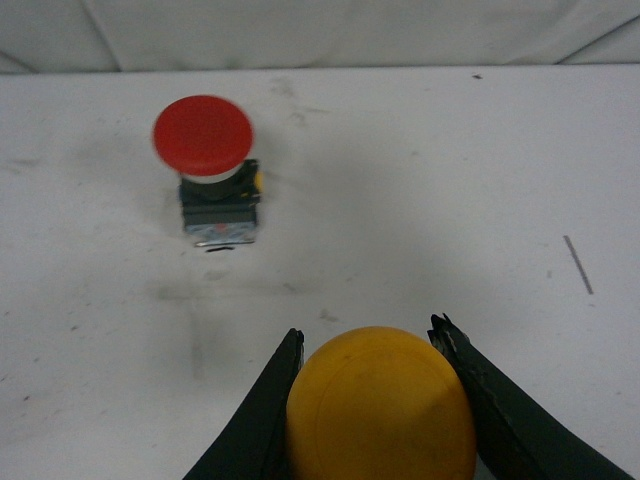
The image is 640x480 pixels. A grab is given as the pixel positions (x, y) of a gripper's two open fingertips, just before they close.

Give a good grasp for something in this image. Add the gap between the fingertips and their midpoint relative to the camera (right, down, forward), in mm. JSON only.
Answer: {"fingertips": [[146, 171], [279, 177]], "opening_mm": 59, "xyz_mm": [-48, -32, 181]}

